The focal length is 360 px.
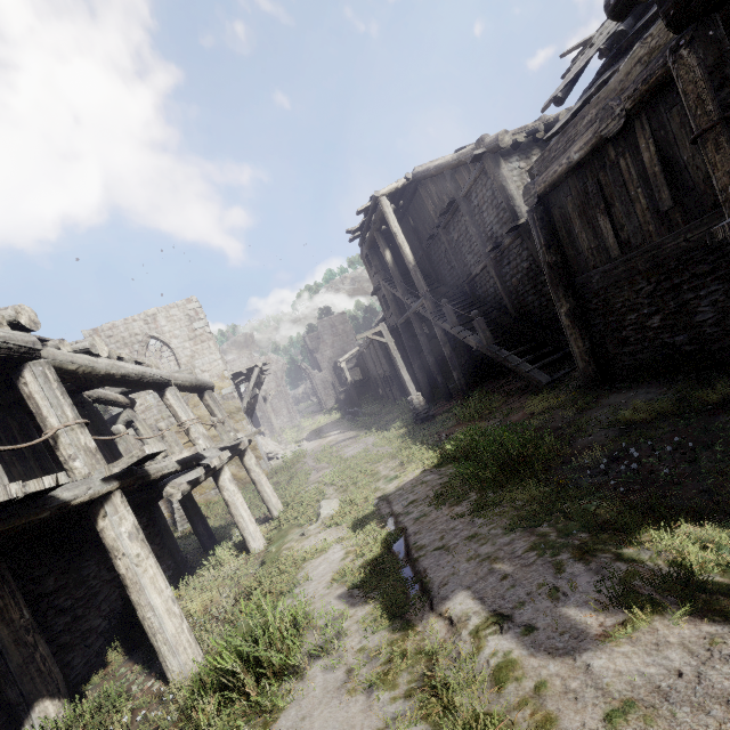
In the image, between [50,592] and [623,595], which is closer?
[623,595]

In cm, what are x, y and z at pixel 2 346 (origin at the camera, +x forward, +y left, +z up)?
(458, 455, 24)

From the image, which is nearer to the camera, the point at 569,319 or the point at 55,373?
the point at 55,373

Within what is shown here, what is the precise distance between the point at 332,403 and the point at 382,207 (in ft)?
104

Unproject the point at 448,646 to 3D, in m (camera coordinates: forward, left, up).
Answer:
(2.95, -0.68, -2.27)

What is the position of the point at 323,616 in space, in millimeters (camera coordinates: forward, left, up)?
(4160, 475, -2867)

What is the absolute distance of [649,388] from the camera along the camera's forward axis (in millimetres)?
7004

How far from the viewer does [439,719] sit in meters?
2.35

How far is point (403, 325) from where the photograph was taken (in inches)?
835

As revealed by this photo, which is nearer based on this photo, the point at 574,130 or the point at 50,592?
the point at 50,592

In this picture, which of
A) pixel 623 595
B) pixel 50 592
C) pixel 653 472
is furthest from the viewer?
pixel 50 592

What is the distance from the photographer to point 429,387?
2112 centimetres

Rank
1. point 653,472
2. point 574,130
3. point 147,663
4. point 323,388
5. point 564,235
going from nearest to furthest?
point 653,472, point 147,663, point 574,130, point 564,235, point 323,388

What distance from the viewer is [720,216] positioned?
17.9 ft

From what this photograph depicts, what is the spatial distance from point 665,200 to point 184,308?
2169 centimetres

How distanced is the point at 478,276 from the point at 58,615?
53.4ft

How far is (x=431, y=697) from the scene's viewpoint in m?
2.53

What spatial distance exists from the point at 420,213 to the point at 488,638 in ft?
62.0

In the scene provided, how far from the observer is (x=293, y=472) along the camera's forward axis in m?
17.8

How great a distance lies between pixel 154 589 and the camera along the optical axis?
473 centimetres

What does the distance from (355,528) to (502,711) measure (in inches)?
178

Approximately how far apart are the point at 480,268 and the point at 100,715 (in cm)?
1608

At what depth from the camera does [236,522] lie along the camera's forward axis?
29.1 ft
